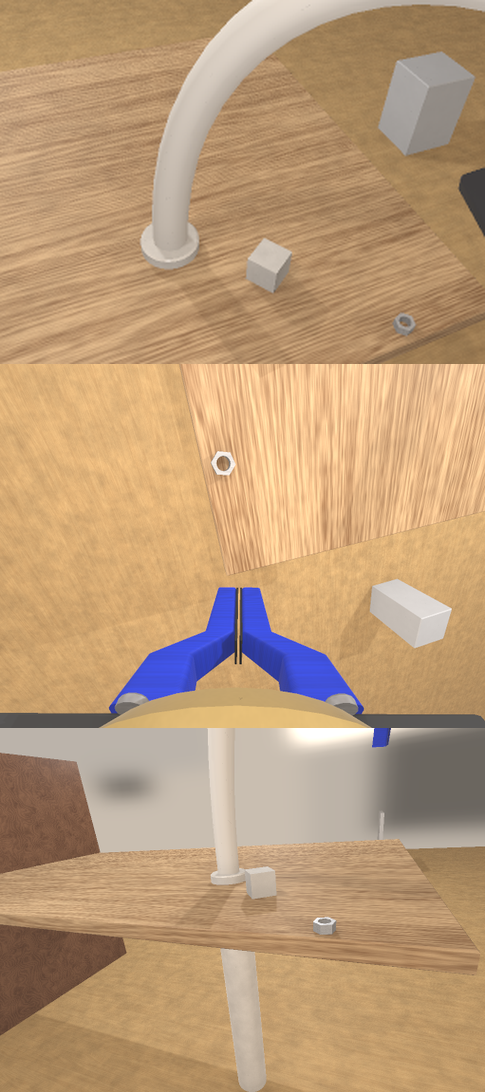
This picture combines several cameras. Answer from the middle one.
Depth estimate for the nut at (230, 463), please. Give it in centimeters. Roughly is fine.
About 24cm

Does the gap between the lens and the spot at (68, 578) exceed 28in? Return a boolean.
True

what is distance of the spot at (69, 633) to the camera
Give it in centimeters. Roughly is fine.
About 99cm

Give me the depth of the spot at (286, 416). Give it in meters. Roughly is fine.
About 0.25m

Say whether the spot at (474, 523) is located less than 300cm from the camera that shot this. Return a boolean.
True

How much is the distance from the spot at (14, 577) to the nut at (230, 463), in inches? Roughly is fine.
About 45in

